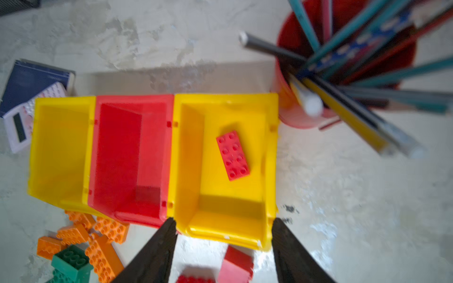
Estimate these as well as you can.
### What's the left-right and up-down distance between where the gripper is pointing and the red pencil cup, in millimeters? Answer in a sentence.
65 mm to the right and 99 mm up should do it.

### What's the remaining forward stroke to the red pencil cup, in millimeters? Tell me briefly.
Approximately 109 mm.

